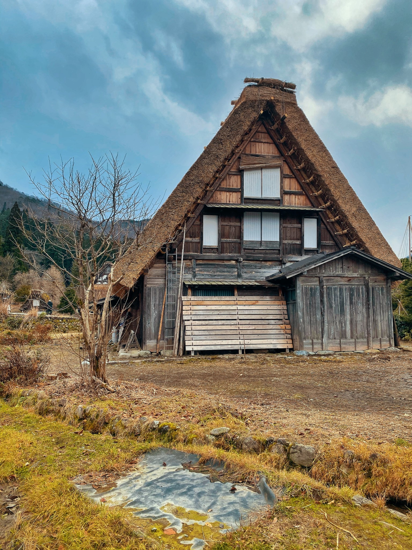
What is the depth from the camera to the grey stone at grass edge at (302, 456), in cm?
416.0
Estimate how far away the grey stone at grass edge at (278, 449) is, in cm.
435.2
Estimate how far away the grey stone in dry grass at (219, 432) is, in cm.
491.0
